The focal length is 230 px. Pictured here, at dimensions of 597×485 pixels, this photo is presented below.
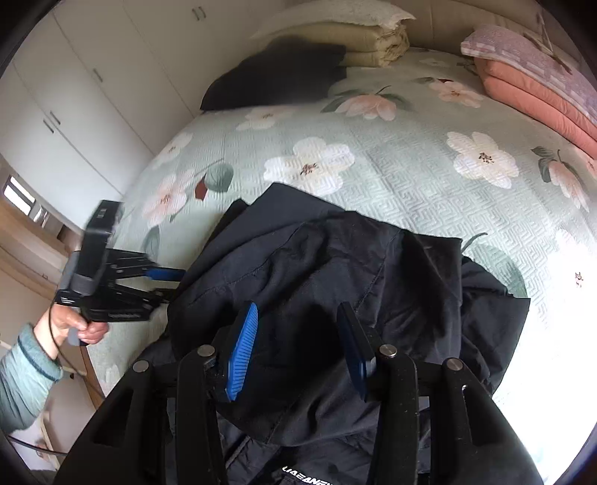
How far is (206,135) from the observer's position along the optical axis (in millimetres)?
726

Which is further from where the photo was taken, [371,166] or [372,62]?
[372,62]

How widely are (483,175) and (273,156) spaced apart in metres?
0.494

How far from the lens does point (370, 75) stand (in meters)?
0.659

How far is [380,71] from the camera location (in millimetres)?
665

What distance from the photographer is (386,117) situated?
1.633ft

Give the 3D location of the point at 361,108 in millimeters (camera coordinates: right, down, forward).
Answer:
(185, -403, 546)

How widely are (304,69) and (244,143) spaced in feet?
1.299

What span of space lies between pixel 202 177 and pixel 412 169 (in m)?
0.531

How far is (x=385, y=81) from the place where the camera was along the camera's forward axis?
2.008 ft

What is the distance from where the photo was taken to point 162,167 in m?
0.717

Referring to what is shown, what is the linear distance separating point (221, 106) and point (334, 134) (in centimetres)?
61.3

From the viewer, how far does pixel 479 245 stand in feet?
0.928

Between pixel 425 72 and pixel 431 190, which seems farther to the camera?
pixel 425 72

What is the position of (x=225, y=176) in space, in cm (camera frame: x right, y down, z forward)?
(-18.6, -18.6, 54.7)

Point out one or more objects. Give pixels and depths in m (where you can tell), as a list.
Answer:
- dark pillow (276, 78): 0.676 m
- pale green sleeve (22, 373)
- dark garment (336, 284)
- bed (392, 179): 0.394 m

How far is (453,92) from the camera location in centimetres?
50.6

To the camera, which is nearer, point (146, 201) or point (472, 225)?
point (472, 225)
